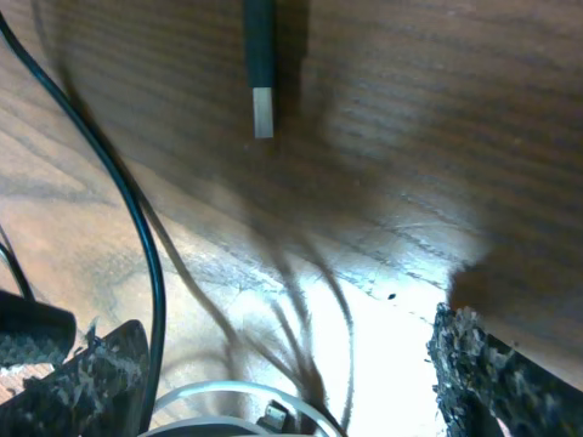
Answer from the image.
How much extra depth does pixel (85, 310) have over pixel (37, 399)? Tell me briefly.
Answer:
Pixel (85, 310) is farther by 4.3 inches.
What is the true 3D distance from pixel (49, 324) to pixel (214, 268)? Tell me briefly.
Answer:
Somewhere around 2.0 inches.
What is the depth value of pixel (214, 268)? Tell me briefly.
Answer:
Roughly 5.1 inches.
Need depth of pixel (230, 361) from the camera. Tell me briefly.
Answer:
Depth: 5.4 inches.
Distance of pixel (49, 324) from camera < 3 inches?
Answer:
No
